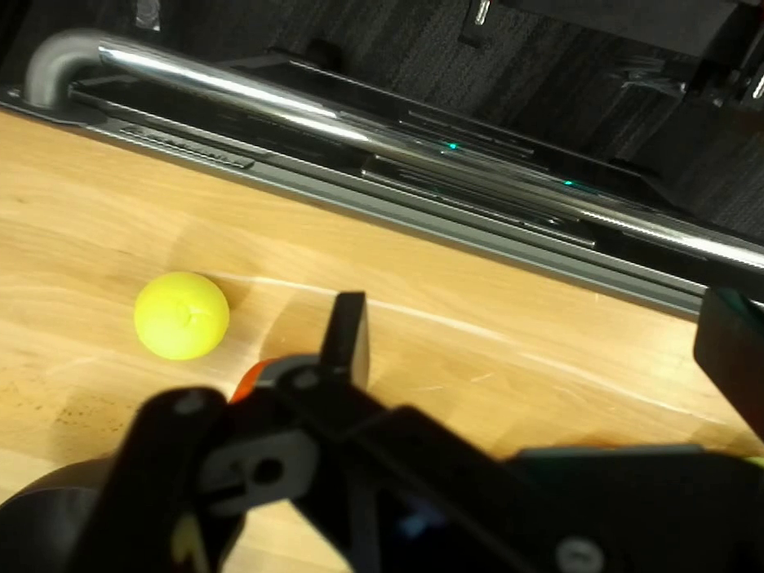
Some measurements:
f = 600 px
the yellow ball at (x=181, y=313) how wide
(in cm) Roughly is fine. approximately 6 cm
